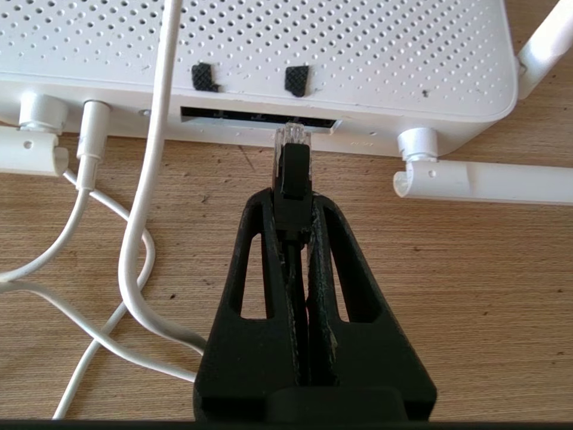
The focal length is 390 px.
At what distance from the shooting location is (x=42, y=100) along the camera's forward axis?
12.7 cm

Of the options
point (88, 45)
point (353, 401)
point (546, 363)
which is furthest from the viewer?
point (546, 363)

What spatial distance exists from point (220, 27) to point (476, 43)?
10.0 centimetres

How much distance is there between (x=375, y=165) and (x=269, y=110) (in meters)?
0.061

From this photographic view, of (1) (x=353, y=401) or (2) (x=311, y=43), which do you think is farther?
(2) (x=311, y=43)

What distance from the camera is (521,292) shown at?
0.174 meters

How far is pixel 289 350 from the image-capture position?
0.251 feet

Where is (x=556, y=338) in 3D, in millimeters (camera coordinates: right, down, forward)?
(114, 53, 170)

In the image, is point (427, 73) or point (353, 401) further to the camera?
point (427, 73)

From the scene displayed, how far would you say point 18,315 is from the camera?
0.132m

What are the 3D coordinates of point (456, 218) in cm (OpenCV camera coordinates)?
(7.6, 0.2, 17.9)

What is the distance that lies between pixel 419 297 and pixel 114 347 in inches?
4.80

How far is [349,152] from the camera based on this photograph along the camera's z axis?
0.581 ft

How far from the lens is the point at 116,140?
156mm

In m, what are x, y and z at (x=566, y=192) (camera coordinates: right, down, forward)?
(0.111, -0.009, 0.161)

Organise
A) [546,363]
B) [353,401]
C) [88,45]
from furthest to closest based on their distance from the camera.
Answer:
[546,363], [88,45], [353,401]

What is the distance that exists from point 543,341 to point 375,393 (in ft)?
0.466

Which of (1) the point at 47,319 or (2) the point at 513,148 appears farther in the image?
(2) the point at 513,148

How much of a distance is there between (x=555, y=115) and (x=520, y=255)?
8.1cm

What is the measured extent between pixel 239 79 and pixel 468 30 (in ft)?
0.313

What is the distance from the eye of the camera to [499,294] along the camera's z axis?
17.2cm

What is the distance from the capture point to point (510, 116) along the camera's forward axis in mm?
200

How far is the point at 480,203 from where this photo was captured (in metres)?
0.183
